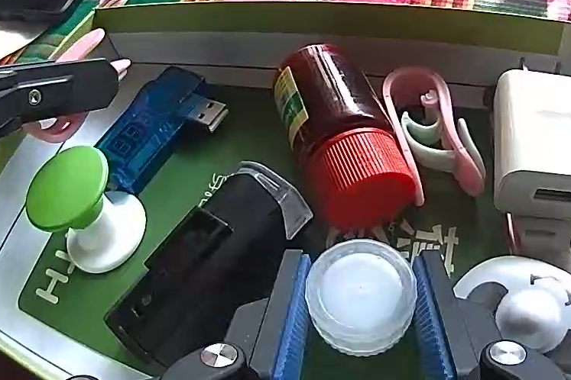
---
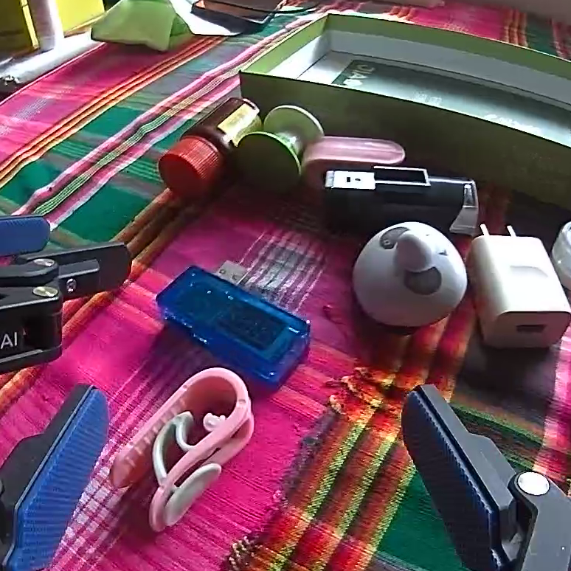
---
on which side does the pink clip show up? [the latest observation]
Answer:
Left
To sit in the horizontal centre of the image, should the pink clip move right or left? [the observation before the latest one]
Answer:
Left
